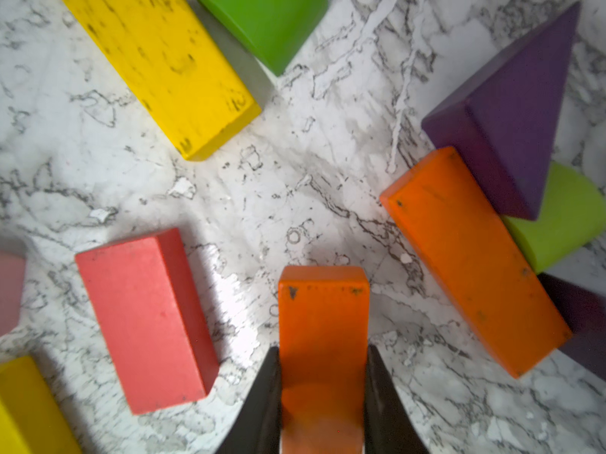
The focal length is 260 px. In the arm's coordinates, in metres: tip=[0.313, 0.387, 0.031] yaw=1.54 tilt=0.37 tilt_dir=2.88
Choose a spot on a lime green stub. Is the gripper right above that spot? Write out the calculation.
Lime green stub: pixel (561, 220)
Going straight down, the gripper lands at: (324, 366)
Gap right in the picture ≈ 0.084 m
Gap up in the picture ≈ 0.052 m
Picture right, in the arm's axes = (cos(yaw), sin(yaw)) = (cos(1.54), sin(1.54)) = (0.031, 1.000)
Picture up, in the arm's axes = (-sin(yaw), cos(yaw)) = (-1.000, 0.031)
Move = gap right * picture right + gap up * picture up = 0.084 * (0.031, 1.000) + 0.052 * (-1.000, 0.031) = (-0.049, 0.086) m
Target = tip + move = (0.313, 0.387) + (-0.049, 0.086) = (0.264, 0.473) m
Distance to move = sqrt((-0.049)^2 + 0.086^2) = 0.099 m
Lined up (within 0.02 m)? 0.099 >= 0.02, so no
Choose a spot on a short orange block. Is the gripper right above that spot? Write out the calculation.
Short orange block: pixel (324, 314)
Going straight down, the gripper lands at: (324, 366)
Gap right in the picture ≈ -0.002 m
Gap up in the picture ≈ 0.025 m
Picture right, in the arm's axes = (cos(yaw), sin(yaw)) = (cos(1.54), sin(1.54)) = (0.031, 1.000)
Picture up, in the arm's axes = (-sin(yaw), cos(yaw)) = (-1.000, 0.031)
Move = gap right * picture right + gap up * picture up = -0.002 * (0.031, 1.000) + 0.025 * (-1.000, 0.031) = (-0.025, -0.001) m
Target = tip + move = (0.313, 0.387) + (-0.025, -0.001) = (0.288, 0.386) m
Distance to move = sqrt((-0.025)^2 + (-0.001)^2) = 0.025 m
Lined up (within 0.02 m)? 0.025 >= 0.02, so no
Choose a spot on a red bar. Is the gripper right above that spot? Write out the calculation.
Red bar: pixel (144, 318)
Going straight down, the gripper lands at: (324, 366)
Gap right in the picture ≈ -0.065 m
Gap up in the picture ≈ 0.018 m
Picture right, in the arm's axes = (cos(yaw), sin(yaw)) = (cos(1.54), sin(1.54)) = (0.031, 1.000)
Picture up, in the arm's axes = (-sin(yaw), cos(yaw)) = (-1.000, 0.031)
Move = gap right * picture right + gap up * picture up = -0.065 * (0.031, 1.000) + 0.018 * (-1.000, 0.031) = (-0.020, -0.064) m
Target = tip + move = (0.313, 0.387) + (-0.020, -0.064) = (0.293, 0.323) m
Distance to move = sqrt((-0.020)^2 + (-0.064)^2) = 0.067 m
Lined up (within 0.02 m)? 0.067 >= 0.02, so no
